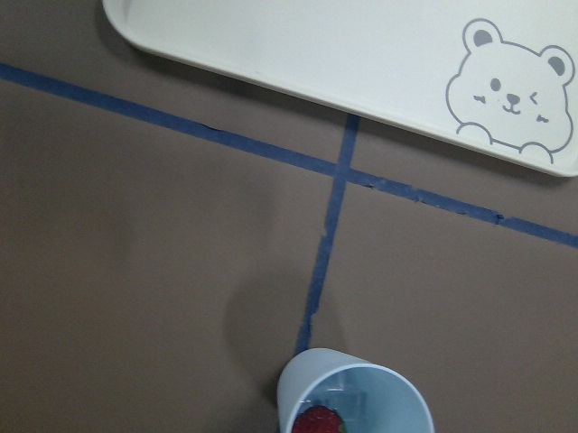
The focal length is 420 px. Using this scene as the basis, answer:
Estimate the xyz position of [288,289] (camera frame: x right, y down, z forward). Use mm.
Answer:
(-1, 48, 287)

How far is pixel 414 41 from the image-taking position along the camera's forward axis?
31.7 centimetres

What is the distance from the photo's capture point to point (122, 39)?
28.0cm

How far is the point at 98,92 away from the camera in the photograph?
0.275m

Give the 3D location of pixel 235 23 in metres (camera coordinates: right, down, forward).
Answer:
(-0.038, -0.136, 0.293)

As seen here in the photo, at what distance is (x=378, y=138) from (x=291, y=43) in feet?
0.303

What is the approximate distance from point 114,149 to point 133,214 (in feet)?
0.145

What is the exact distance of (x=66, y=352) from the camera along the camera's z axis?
26.0cm

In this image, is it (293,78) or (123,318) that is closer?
(123,318)

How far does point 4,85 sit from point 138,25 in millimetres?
93

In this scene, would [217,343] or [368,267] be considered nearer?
[217,343]

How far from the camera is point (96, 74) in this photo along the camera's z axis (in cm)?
27.5

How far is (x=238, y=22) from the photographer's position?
294 mm

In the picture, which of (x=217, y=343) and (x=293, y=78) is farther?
(x=293, y=78)

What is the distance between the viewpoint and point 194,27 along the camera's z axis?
28.7cm

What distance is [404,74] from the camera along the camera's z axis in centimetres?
31.3

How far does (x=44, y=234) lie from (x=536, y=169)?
1.148ft

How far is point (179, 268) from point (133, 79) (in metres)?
0.129

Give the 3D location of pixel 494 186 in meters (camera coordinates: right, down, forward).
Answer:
(0.156, -0.025, 0.321)

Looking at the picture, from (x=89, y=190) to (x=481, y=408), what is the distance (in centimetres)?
31.3

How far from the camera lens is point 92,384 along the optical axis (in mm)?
261
